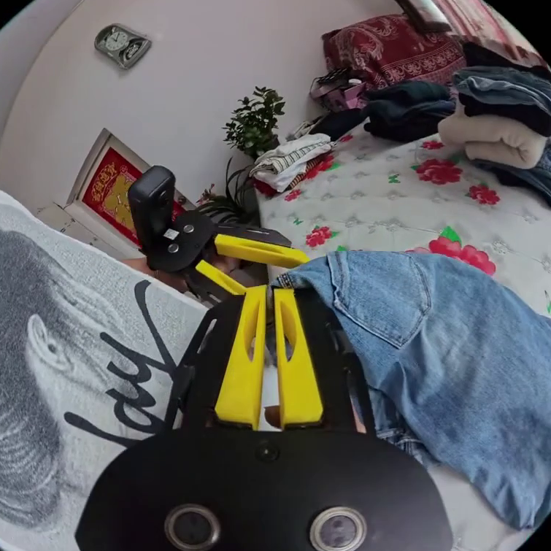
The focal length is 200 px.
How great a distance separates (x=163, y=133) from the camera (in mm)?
1367

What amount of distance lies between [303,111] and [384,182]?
1406 millimetres

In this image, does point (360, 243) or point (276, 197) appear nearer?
point (360, 243)

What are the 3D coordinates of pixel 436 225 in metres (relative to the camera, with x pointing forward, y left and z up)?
(0.392, -0.378, 0.124)

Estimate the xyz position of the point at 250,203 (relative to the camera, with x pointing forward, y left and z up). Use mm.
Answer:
(1679, 204, 607)

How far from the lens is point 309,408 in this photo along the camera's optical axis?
0.189 ft

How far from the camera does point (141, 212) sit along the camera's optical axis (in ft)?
0.48

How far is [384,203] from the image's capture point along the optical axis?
533 mm

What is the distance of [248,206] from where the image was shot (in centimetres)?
166.8

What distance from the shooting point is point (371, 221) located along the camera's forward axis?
52.4cm

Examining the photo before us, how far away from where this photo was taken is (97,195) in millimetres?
1647

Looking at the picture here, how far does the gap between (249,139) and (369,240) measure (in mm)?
932

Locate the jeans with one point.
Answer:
[463,352]

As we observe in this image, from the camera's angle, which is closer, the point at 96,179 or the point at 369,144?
the point at 369,144

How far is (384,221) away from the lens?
496 mm

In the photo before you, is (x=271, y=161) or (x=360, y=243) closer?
(x=360, y=243)

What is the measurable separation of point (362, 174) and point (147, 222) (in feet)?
2.48

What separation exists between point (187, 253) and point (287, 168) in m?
0.83
